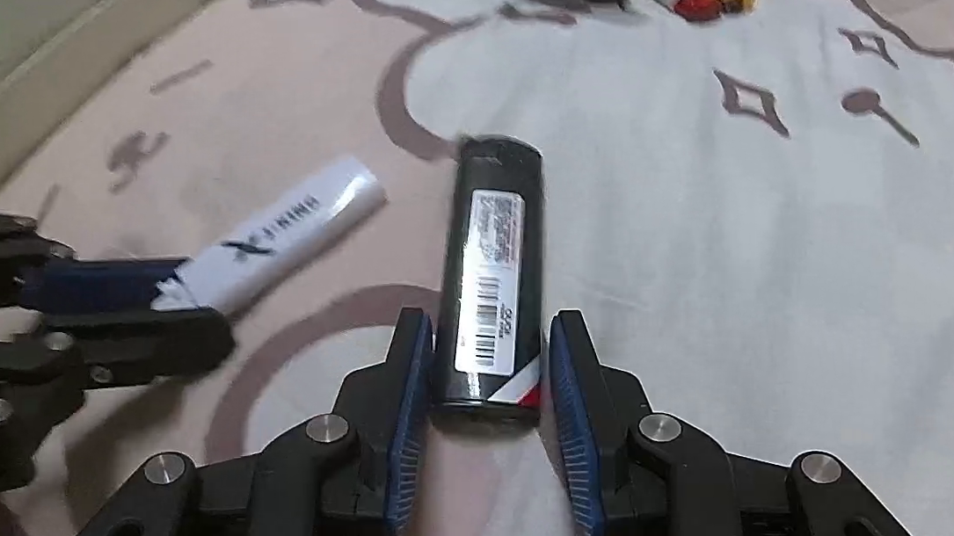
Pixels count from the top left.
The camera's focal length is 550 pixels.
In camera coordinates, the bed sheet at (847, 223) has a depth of 13.8cm.
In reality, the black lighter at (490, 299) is 2.3cm wide.
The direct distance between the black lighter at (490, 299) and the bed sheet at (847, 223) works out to 10.9cm.
